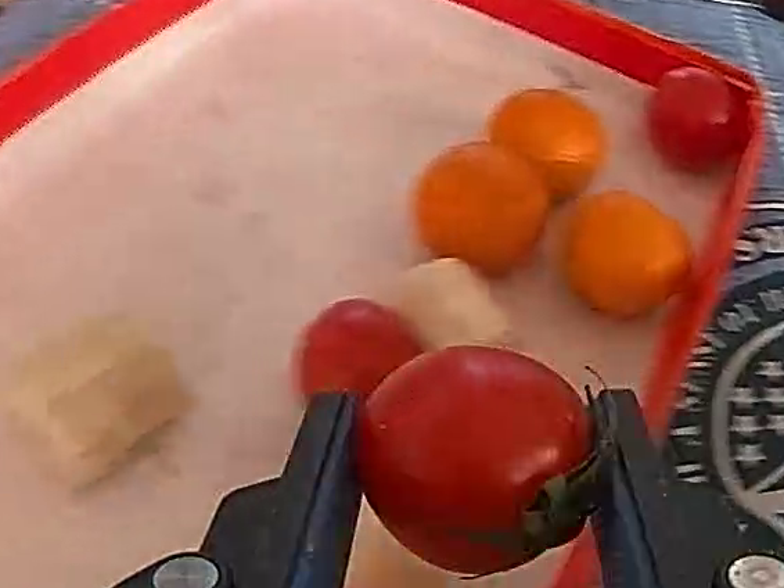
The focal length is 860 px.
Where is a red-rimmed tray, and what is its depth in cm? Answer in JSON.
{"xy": [208, 164], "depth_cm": 25.2}
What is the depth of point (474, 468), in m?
0.101
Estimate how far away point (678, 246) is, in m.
0.217
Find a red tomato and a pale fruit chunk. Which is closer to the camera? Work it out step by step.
Red tomato: pixel (470, 433), depth ≈ 10.3 cm
Pale fruit chunk: pixel (100, 388), depth ≈ 16.3 cm
Depths: 10.3 < 16.3
Closer: red tomato
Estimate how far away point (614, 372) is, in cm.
21.3
